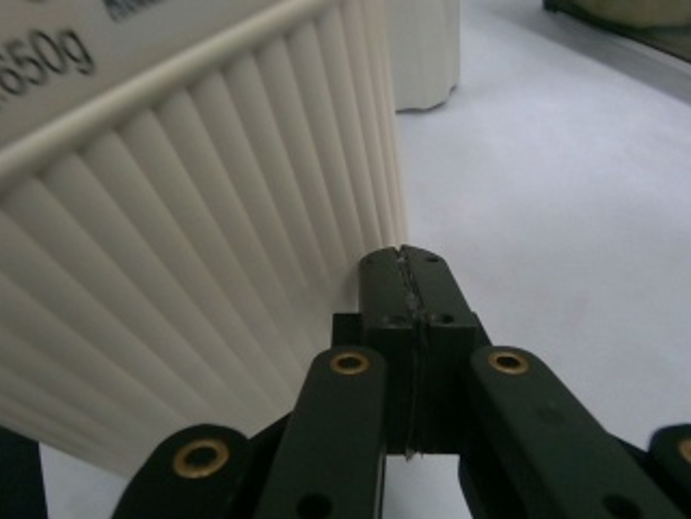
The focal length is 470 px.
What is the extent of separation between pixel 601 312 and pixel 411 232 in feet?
0.237

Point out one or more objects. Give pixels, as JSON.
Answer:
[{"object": "cream pump bottle", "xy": [147, 247]}]

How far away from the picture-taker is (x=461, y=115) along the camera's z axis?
221 millimetres

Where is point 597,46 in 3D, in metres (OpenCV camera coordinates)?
(0.128, -0.108, 0.234)

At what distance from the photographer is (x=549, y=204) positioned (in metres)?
0.178

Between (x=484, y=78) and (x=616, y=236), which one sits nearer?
(x=616, y=236)

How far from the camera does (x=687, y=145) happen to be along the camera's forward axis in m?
0.183

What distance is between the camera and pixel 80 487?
14.7 centimetres

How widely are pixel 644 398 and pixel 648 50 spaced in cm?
17.7

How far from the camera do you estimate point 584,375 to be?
0.449 feet

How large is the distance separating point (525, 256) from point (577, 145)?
63 millimetres

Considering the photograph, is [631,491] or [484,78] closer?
[631,491]

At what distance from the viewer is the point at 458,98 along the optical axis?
0.751 feet

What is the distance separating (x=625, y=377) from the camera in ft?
0.441

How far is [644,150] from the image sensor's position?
18.6 cm

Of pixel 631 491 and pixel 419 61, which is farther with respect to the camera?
pixel 419 61

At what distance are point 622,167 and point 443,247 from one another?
0.263 feet

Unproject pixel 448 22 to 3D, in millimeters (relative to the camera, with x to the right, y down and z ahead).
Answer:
(45, -103, 203)
